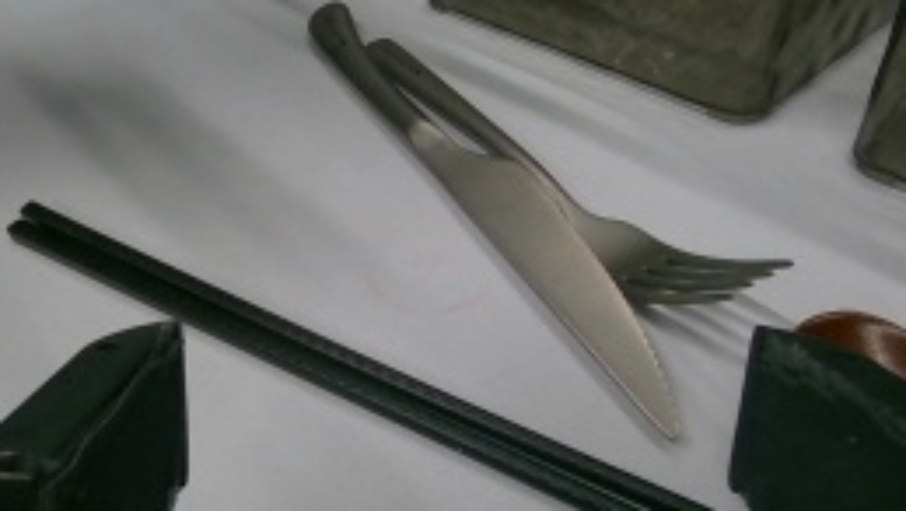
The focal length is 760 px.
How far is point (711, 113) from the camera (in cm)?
22.8
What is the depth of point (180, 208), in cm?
24.3
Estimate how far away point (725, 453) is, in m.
0.153
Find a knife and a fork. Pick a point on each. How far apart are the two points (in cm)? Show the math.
Knife: pixel (491, 183), depth ≈ 21.6 cm
Fork: pixel (666, 274), depth ≈ 18.3 cm
Offset in the image plane ≈ 4.6 cm
Depth offset = 21.6 − 18.3 = 3.3 cm
Total distance = √(offset in the image plane² + depth offset²) = √(4.6² + 3.3²) = 5.7 cm
